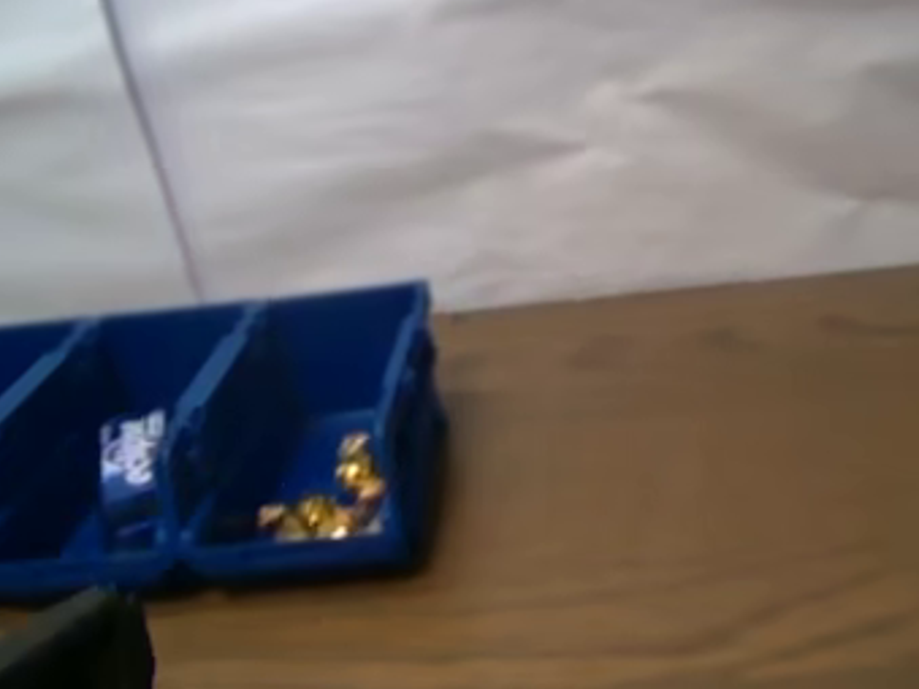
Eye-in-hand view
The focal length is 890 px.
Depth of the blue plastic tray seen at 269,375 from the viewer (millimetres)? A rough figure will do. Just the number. 477
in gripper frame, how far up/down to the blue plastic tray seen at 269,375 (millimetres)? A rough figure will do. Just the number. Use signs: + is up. -175
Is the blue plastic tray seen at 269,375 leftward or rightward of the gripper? left
